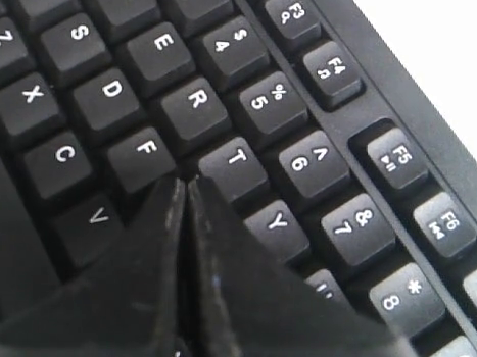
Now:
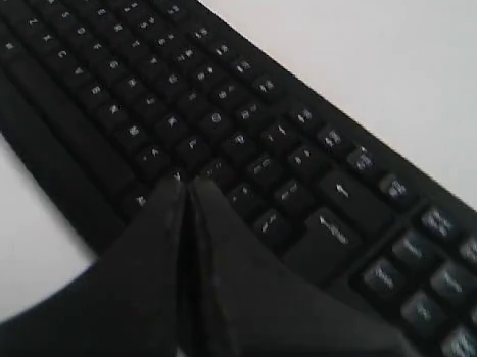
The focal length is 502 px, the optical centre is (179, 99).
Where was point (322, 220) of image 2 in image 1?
out of view
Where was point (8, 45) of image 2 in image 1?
out of view
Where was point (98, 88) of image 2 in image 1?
hidden
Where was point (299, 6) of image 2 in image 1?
out of view
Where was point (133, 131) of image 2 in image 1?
out of view
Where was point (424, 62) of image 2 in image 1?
out of view
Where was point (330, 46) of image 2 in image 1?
out of view
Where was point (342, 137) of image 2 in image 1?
out of view
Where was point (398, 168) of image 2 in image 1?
out of view
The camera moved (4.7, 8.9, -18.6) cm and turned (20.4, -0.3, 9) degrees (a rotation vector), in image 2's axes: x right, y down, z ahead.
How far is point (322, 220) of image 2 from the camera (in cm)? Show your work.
In image 1: out of view, so can't triangulate
Estimated depth: about 23.1 cm
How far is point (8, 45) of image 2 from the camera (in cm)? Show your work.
In image 1: out of view, so can't triangulate
Estimated depth: about 31.2 cm
